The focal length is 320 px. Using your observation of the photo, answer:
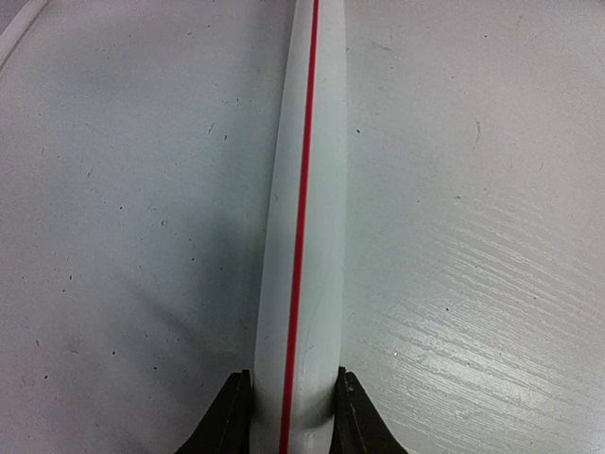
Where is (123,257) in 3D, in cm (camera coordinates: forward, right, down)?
(12.2, -7.2, 1.5)

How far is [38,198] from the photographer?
0.478ft

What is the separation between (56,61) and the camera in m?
0.192

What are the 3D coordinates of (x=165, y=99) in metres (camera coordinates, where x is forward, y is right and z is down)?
(0.146, -0.065, -0.061)

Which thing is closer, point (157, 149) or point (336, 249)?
point (336, 249)

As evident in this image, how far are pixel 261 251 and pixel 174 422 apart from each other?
73 millimetres

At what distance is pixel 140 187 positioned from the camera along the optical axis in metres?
0.131

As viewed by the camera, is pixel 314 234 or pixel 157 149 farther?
pixel 157 149

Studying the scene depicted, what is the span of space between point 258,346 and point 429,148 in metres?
0.094

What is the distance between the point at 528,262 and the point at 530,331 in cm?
2.5

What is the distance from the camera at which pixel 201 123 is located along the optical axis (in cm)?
13.6

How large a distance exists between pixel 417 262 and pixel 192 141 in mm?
104

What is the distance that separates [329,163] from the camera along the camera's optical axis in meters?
0.113

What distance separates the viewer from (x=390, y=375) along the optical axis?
9.3 cm

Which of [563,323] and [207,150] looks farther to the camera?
[207,150]

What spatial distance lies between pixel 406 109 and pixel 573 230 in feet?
0.279

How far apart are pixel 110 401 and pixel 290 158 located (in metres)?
0.123

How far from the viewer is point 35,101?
0.589 feet

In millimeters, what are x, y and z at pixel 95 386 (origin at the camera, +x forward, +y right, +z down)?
(106, -84, 70)

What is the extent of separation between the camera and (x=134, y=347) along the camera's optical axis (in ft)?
0.357

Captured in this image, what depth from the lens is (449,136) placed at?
115 mm
